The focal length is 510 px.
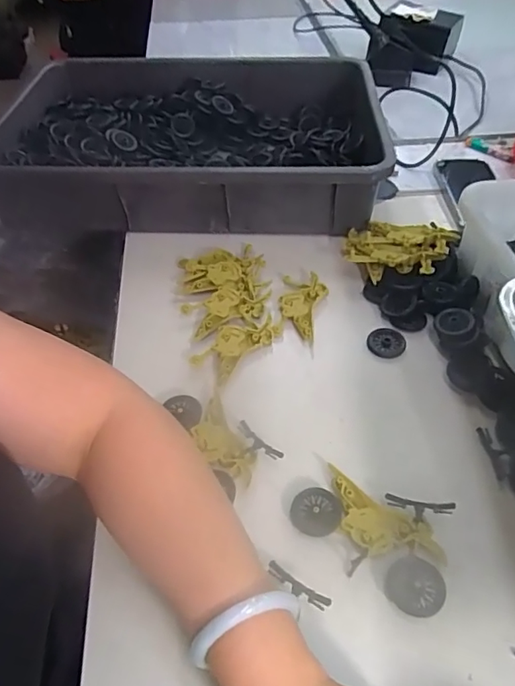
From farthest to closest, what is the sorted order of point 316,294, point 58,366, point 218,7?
point 218,7 > point 316,294 > point 58,366

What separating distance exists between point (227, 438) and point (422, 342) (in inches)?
9.20

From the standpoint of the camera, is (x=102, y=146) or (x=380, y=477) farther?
(x=102, y=146)

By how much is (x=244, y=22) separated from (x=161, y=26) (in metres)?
0.205

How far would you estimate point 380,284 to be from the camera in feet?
1.863

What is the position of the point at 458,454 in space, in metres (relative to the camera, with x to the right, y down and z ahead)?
(0.170, 0.094, 0.445)

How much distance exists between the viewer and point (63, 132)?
710 mm

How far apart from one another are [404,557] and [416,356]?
21.0 centimetres

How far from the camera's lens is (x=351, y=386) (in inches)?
19.55

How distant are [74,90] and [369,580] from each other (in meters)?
0.793

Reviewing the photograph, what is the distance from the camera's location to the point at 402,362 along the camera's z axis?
1.713 ft

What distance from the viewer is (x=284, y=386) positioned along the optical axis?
1.618 ft

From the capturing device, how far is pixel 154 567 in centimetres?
29.8

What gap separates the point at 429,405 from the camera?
482 mm

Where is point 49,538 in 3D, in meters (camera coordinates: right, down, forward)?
(-0.157, 0.147, 0.382)

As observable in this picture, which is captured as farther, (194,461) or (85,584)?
(85,584)

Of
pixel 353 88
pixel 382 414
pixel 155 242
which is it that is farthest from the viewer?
pixel 353 88

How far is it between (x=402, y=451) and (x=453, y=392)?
0.296 ft

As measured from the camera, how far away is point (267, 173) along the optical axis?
0.580 metres

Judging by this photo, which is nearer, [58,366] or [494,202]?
[58,366]

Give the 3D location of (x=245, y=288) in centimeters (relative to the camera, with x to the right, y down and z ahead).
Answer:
(-1.4, -6.1, 57.6)

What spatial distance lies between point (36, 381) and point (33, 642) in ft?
0.640

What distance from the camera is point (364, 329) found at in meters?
0.543
